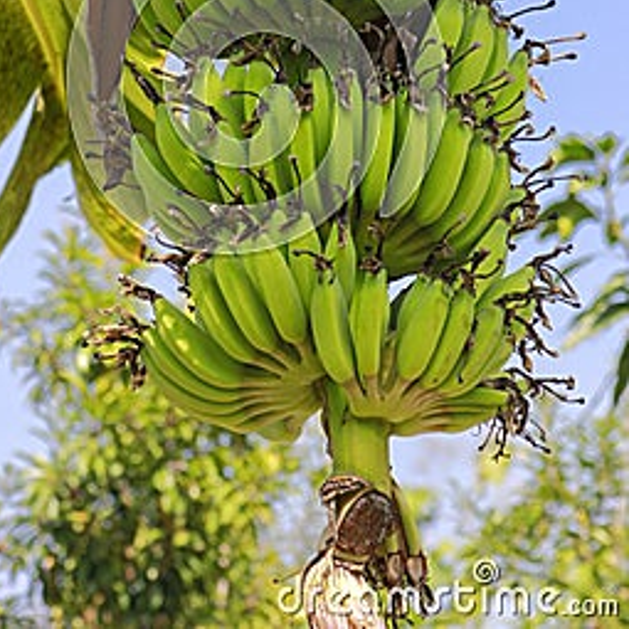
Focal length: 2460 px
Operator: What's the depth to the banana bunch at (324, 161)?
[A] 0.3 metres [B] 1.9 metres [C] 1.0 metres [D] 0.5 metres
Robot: B
